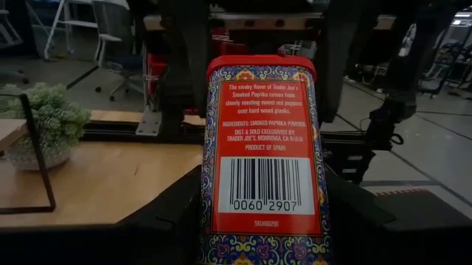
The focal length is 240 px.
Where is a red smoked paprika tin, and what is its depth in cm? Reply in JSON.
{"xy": [264, 221], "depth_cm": 7.5}
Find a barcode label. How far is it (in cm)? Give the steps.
Position in the image: (266, 183)
Edges: (219, 185), (312, 185)
Apparent span = 312 − 219 = 93 px
Actual span ≈ 3.1 cm
Depth = focal length × actual span / apparent span = 240 × 3.1 / 93 = 8.0 cm
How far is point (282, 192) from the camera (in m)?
0.078
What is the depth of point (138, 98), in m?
2.860
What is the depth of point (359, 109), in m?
3.451
